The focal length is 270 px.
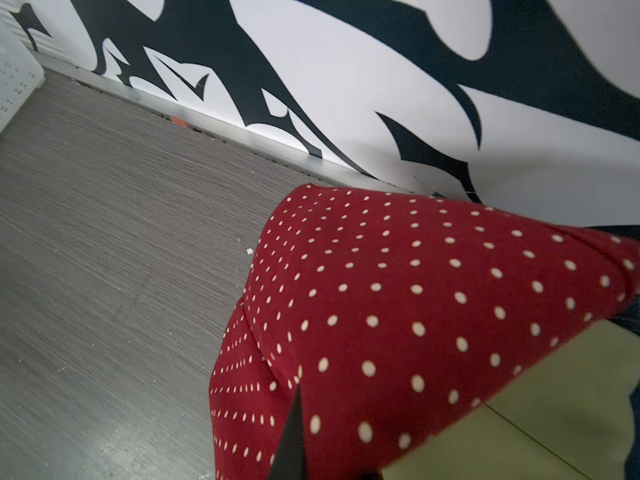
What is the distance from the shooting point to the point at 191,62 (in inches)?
12.43

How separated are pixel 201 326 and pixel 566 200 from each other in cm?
37.5

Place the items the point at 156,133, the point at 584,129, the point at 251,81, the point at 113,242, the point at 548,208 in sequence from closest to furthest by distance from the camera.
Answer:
the point at 584,129 < the point at 548,208 < the point at 251,81 < the point at 113,242 < the point at 156,133

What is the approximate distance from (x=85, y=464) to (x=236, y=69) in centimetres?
41.7

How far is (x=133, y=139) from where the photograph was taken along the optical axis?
0.385m

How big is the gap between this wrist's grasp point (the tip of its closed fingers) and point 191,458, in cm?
26.3

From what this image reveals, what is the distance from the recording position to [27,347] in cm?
32.3

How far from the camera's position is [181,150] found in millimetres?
369

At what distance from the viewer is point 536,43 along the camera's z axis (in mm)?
151

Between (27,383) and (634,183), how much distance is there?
1.987ft

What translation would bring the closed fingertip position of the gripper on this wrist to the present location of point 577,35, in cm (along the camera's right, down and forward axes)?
(13.5, -15.2, 4.6)

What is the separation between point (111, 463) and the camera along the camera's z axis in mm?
276

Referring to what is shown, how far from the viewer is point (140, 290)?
1.057 feet

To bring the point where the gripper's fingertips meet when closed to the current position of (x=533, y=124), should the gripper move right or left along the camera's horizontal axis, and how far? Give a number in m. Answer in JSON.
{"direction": "right", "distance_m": 0.152}

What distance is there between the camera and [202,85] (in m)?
0.343

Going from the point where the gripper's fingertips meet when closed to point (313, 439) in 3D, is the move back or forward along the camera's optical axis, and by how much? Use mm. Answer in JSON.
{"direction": "back", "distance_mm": 27}

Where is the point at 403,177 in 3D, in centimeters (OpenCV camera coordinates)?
(9.7, -6.8, 31.2)

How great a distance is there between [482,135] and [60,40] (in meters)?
0.594

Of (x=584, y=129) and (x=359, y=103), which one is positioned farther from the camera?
(x=359, y=103)

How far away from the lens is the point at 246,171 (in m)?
0.347

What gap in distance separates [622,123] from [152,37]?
16.82 inches

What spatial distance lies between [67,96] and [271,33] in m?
0.401

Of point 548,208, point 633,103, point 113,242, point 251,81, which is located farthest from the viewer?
point 113,242

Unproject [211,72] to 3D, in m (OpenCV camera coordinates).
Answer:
(-0.124, -0.180, 0.313)

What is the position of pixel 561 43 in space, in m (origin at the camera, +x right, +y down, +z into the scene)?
(0.132, -0.100, 0.146)

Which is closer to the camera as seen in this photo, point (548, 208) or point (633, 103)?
point (633, 103)

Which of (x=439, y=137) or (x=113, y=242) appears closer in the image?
(x=439, y=137)
